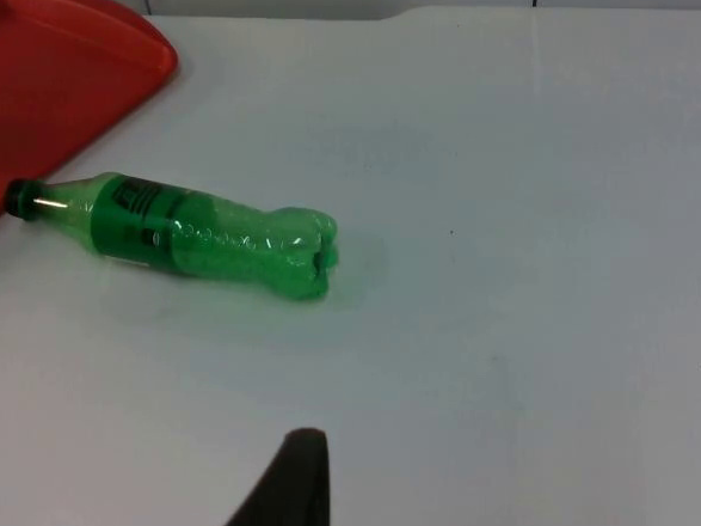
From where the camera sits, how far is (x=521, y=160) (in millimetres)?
575

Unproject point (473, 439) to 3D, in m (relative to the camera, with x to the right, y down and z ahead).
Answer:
(0.071, 0.102, 0.417)

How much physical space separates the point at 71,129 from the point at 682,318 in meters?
0.495

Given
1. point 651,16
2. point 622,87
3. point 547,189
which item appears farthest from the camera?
point 651,16

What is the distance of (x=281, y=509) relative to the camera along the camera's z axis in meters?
0.087

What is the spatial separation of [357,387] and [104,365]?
0.533ft

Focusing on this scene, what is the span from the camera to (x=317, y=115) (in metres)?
0.628

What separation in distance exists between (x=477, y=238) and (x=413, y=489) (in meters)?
0.196

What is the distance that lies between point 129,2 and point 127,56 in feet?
0.381

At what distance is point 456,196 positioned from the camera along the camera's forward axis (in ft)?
1.811

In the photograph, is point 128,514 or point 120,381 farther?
point 120,381

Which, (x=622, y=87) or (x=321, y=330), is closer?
(x=321, y=330)

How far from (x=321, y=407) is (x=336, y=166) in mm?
219

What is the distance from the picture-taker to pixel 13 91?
66.2 cm

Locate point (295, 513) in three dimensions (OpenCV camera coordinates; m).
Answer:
(-0.006, 0.030, 0.086)

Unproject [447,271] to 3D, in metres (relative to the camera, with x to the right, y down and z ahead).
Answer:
(0.067, 0.006, 0.502)

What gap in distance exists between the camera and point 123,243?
48.1cm

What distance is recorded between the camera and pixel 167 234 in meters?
0.470

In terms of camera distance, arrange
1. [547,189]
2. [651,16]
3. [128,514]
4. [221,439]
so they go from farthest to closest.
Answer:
[651,16] → [547,189] → [221,439] → [128,514]

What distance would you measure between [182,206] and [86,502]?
18.6cm

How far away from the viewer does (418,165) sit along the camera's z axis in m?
0.578

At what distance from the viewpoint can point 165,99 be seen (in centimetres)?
65.1

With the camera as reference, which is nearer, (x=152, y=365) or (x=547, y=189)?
(x=152, y=365)
